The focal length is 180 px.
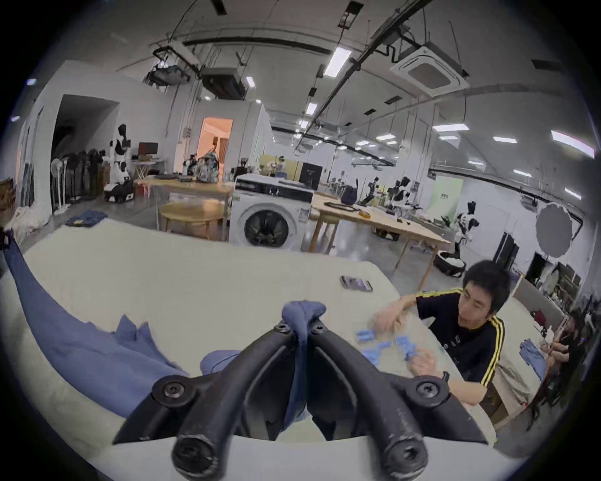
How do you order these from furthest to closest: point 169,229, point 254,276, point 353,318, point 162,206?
point 169,229 → point 162,206 → point 254,276 → point 353,318

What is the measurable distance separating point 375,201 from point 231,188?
6.052m

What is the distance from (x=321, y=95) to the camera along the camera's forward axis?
6204 mm

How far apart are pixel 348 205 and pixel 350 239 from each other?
65.51 inches

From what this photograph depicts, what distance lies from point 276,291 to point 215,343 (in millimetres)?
284

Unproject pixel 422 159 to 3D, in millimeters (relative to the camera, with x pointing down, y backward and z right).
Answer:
(-2962, -5077, 4456)

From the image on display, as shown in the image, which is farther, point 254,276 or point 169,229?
point 169,229

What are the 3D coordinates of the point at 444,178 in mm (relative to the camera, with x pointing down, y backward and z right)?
(-1715, -3673, 3991)

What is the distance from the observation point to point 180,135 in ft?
13.731

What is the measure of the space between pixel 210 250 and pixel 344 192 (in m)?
1.540

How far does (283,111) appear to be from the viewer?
263.88 inches

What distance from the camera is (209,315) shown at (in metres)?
0.427

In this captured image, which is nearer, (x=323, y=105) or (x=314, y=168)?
(x=323, y=105)

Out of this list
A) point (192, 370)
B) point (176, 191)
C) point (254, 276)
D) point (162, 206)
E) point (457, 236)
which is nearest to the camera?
point (192, 370)

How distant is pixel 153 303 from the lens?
0.384 metres

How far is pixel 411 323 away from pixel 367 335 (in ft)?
0.803

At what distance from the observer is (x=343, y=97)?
6.347m

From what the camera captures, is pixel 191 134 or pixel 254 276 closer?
pixel 254 276

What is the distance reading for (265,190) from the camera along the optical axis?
123.0cm

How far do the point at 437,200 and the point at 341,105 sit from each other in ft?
20.820

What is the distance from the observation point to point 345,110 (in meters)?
6.926

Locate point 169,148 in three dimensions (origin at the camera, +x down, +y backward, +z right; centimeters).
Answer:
(-295.2, -417.5, -418.9)

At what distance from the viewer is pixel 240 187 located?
3.951ft
